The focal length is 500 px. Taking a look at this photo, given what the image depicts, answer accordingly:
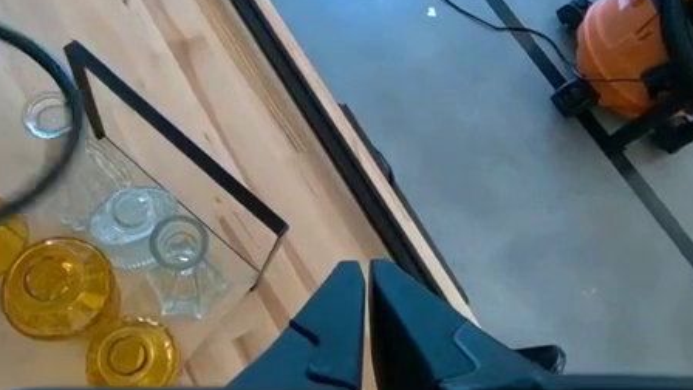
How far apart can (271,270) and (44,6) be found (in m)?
0.390

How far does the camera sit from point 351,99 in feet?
5.377

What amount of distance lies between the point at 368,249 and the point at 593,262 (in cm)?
135.6

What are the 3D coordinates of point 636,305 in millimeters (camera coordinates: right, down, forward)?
(913, 350, 1629)

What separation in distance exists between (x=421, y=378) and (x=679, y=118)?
2.079 metres

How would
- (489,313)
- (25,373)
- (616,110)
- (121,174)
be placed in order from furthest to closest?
(616,110) > (489,313) > (121,174) > (25,373)

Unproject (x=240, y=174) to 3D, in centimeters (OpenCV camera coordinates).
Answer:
(-11.3, -2.2, 52.7)

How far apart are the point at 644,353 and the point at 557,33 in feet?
3.914

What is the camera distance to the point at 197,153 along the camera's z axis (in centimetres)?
33.2

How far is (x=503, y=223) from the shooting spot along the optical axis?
1.610 m

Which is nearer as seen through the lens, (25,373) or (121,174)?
(25,373)

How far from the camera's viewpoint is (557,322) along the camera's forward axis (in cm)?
153.1

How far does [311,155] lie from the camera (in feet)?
1.823

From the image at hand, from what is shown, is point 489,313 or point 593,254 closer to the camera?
point 489,313

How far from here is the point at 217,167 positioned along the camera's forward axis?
33.2 centimetres

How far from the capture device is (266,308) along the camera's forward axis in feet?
1.588

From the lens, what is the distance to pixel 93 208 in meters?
0.429

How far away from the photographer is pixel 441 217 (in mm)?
1562

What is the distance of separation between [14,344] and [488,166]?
1.500 meters

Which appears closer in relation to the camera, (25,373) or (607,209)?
(25,373)

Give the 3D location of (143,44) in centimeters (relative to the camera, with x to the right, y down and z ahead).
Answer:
(-23.0, -17.0, 55.2)

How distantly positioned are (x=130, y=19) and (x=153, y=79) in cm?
8.5

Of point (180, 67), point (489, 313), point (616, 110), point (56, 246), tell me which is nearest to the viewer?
point (56, 246)
